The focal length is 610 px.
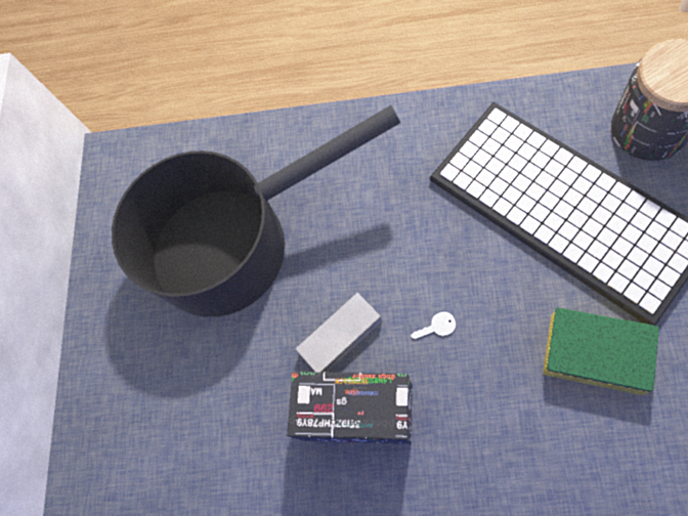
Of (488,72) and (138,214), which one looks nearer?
(138,214)

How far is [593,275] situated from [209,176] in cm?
45.9

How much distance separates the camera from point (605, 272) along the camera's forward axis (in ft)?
2.125

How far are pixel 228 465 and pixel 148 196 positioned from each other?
12.49 inches

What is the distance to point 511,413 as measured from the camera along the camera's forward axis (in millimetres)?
631

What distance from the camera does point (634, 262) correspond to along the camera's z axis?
0.648 meters

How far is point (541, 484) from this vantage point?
0.603 meters

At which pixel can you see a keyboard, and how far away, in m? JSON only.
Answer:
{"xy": [574, 213], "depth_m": 0.677}

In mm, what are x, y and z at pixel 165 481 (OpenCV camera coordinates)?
(-191, 241, 667)

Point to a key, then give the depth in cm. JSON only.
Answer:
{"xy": [438, 326], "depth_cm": 67.2}

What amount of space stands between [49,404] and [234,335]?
0.220 meters

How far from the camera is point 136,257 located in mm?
712

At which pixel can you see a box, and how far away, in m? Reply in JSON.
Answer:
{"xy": [350, 407], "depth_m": 0.587}

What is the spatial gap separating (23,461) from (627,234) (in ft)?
2.265

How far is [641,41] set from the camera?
5.044 ft

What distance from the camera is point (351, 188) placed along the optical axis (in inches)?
29.61

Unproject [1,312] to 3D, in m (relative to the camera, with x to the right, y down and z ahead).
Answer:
(-0.351, 0.056, 0.649)

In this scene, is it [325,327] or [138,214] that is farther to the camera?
[138,214]

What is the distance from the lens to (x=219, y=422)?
0.680 metres

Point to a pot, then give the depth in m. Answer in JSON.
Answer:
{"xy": [215, 223], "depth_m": 0.761}
